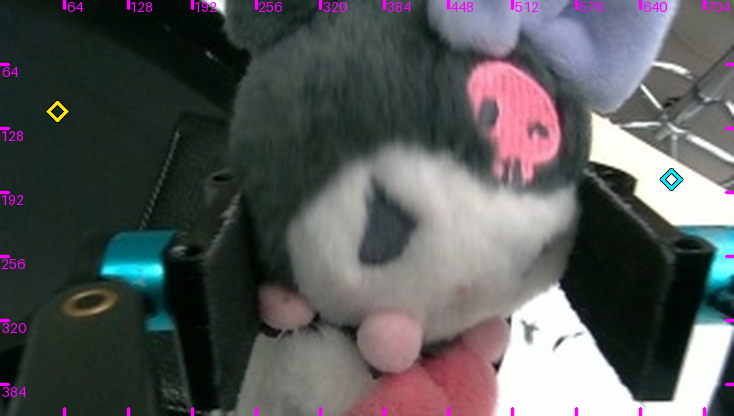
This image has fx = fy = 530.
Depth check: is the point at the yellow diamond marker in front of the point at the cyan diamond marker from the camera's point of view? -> yes
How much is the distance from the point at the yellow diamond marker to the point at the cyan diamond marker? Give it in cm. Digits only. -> 29.8
